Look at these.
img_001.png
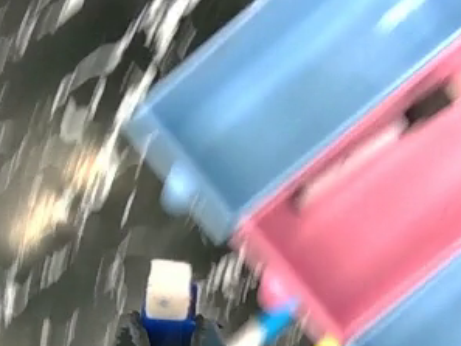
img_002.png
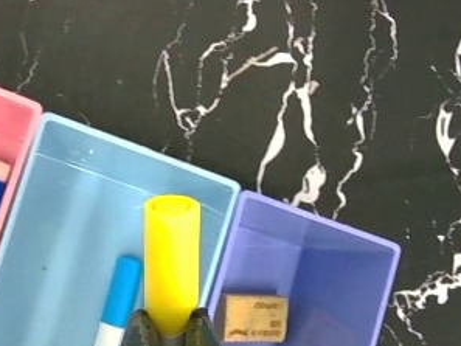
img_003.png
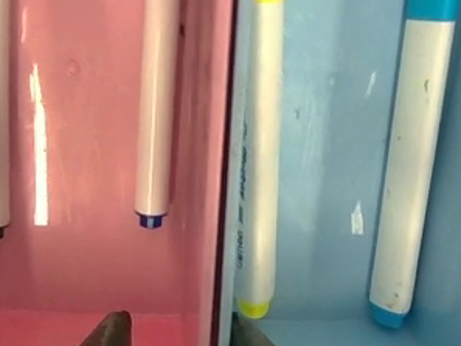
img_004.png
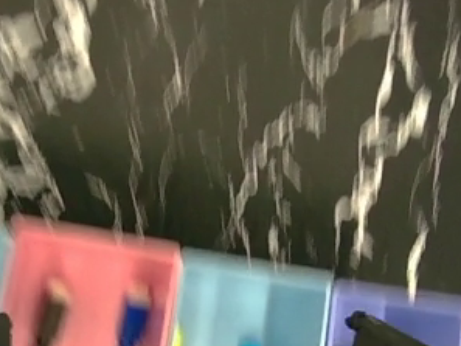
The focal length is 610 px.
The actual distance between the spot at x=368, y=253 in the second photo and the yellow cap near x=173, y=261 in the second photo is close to 0.152 metres.
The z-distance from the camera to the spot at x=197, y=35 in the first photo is 0.373 metres.
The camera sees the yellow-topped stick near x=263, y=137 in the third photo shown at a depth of 0.179 metres.
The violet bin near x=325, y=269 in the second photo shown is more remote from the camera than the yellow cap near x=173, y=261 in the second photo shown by 0.158 metres.
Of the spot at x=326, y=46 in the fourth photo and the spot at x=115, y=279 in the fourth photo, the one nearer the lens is the spot at x=115, y=279 in the fourth photo.
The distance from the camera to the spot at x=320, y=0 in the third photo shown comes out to 0.172 metres.
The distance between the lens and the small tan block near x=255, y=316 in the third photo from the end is 0.281 metres.
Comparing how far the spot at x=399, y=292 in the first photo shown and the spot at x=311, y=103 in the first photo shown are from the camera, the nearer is the spot at x=399, y=292 in the first photo shown.
